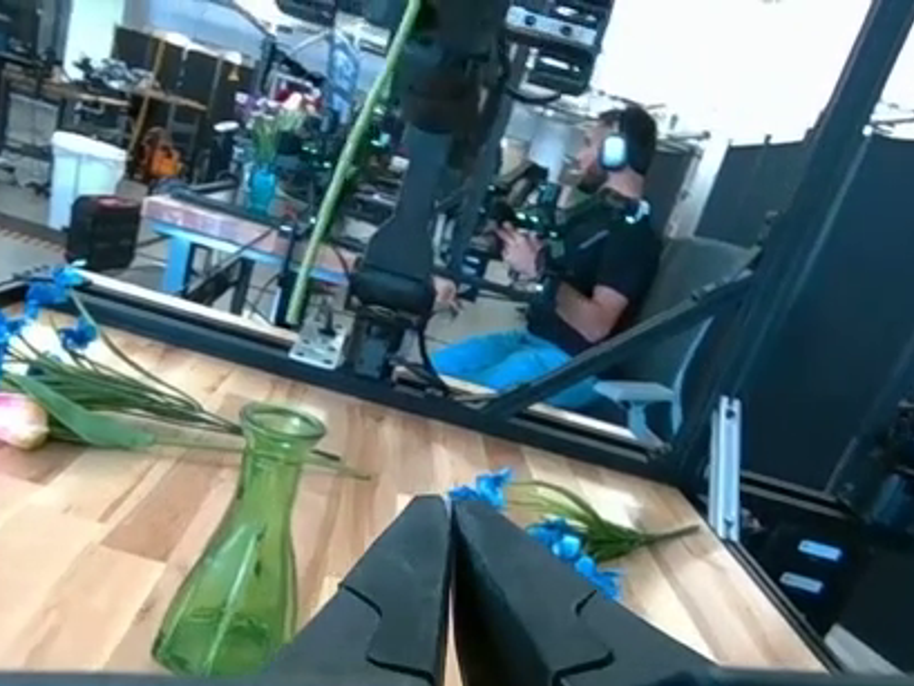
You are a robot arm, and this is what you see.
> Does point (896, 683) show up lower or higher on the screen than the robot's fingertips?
lower
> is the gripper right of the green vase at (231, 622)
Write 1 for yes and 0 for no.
1
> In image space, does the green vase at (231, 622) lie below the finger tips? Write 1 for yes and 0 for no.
1
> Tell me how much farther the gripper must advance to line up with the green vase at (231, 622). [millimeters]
around 173 millimeters
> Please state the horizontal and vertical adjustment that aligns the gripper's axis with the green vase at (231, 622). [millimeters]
80 millimeters left, then 143 millimeters down
